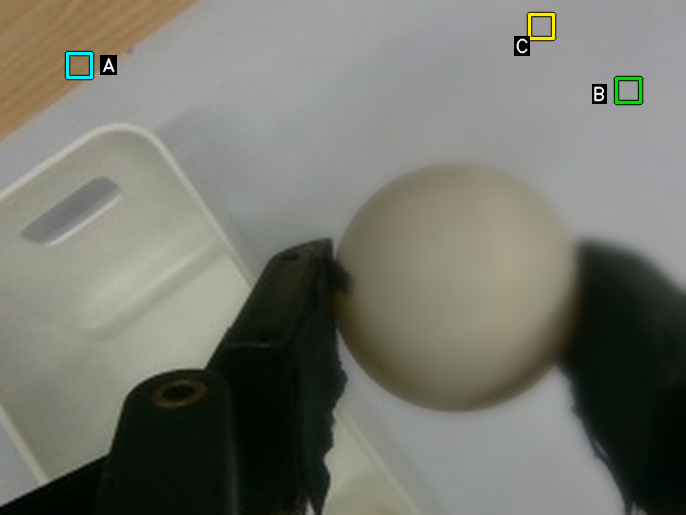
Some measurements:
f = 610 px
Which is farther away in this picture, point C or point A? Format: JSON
{"result": "point A"}
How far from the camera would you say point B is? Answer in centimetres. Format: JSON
{"result_cm": 30.2}
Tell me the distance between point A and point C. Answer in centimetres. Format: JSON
{"result_cm": 26.4}
